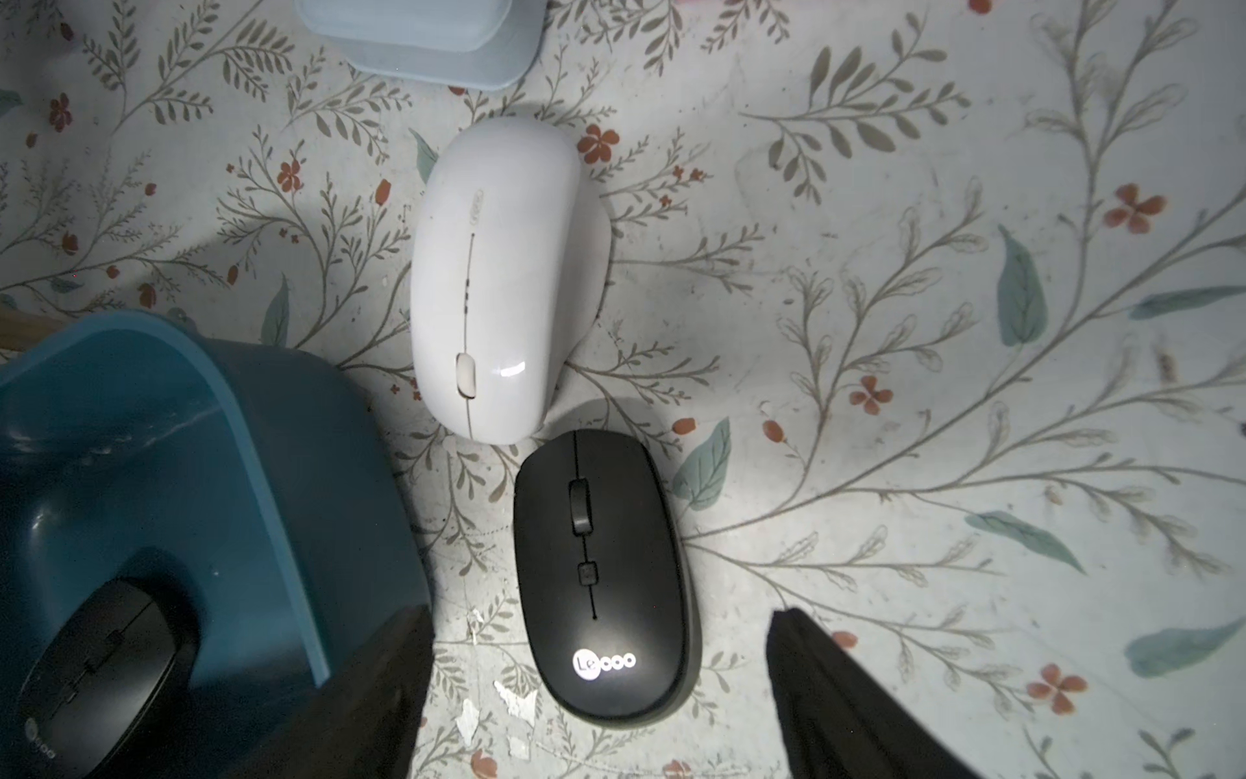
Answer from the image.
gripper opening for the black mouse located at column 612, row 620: 5.8 centimeters
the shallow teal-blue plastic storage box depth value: 20.8 centimeters
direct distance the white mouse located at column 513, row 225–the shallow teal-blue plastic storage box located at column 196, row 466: 19.7 centimeters
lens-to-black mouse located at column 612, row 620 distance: 13.9 centimeters
